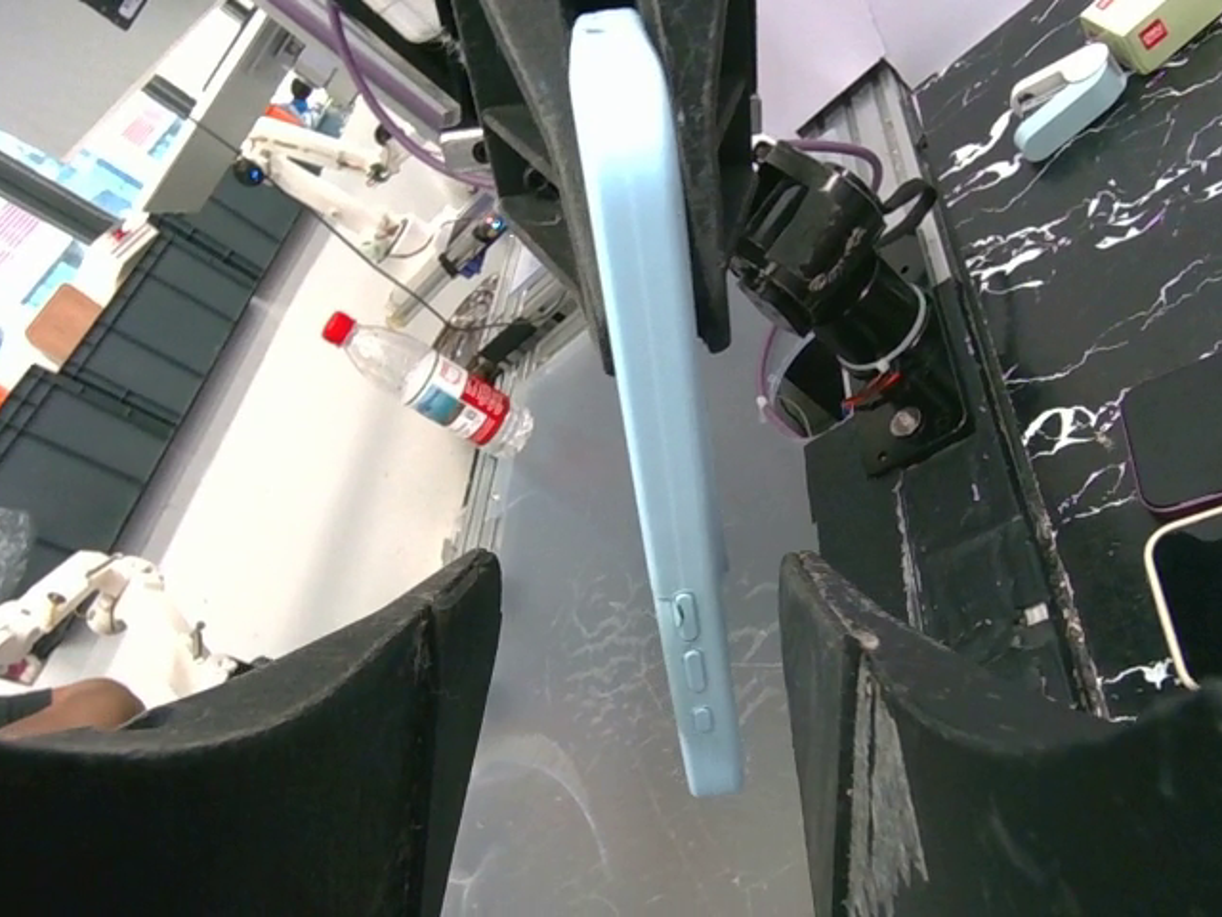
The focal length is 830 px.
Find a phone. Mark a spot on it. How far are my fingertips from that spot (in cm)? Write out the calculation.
Where the fingertips would meet: pixel (635, 565), depth ≈ 14.9 cm
Phone: pixel (619, 77), depth ≈ 10.1 cm
Forward = object depth - fingertip depth = 10.1 - 14.9 = -4.8 cm
Right of the fingertips ≈ 0.0 cm
Down from the fingertips ≈ -6.5 cm
Straight-line distance = sqrt(forward^2 + right^2 + down^2) = sqrt((-4.8)^2 + 0.0^2 + (-6.5)^2) = 8.1 cm
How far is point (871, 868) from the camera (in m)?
0.073
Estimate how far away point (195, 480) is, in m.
2.059
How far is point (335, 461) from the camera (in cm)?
231.9
